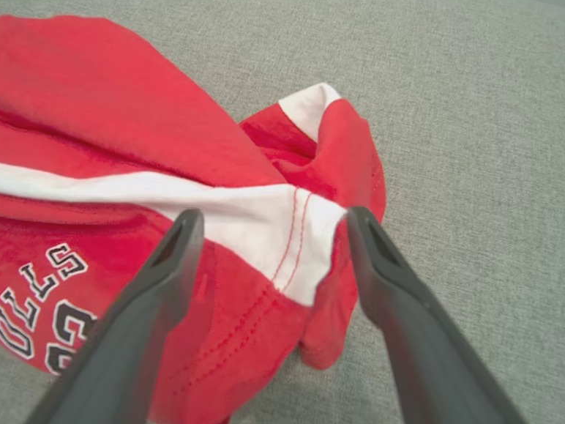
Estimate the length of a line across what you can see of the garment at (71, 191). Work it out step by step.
Physical span ≈ 15.0 cm
Edges: (22, 358), (120, 26)
Apparent span = √((120 - 22)² + (358 - 26)²) = 346 px
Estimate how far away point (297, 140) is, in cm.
17.2
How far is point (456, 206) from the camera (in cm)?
19.4
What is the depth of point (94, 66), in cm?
15.8
